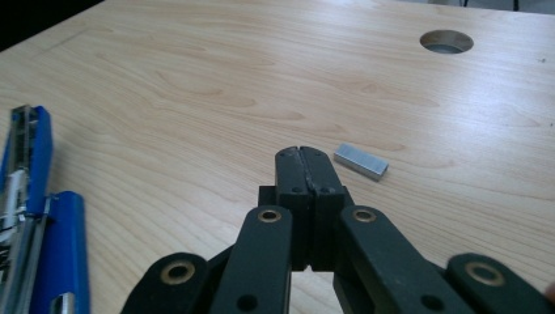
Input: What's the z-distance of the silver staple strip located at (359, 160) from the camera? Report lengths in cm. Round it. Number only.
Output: 20
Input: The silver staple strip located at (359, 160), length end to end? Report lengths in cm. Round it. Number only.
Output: 4
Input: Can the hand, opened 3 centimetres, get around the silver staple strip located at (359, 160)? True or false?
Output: True
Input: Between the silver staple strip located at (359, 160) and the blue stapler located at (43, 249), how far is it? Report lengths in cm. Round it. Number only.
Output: 21
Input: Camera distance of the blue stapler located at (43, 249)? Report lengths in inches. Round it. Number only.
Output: 7
